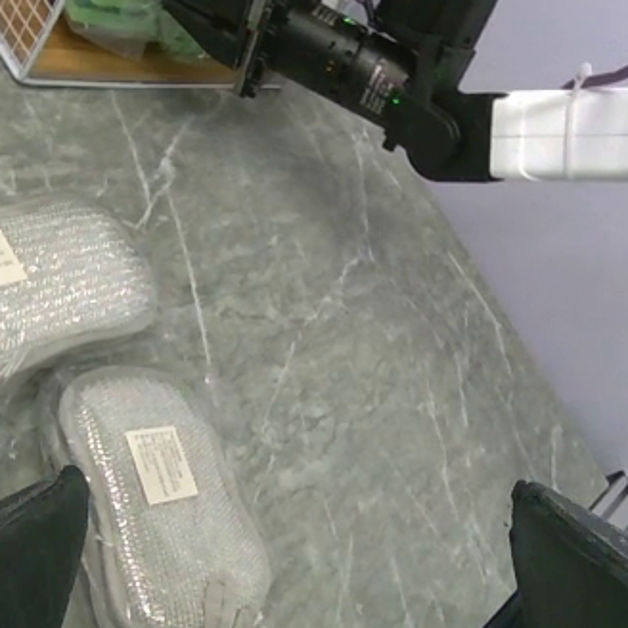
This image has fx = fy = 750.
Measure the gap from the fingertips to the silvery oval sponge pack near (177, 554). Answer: About 23.9 centimetres from the silvery oval sponge pack near (177, 554).
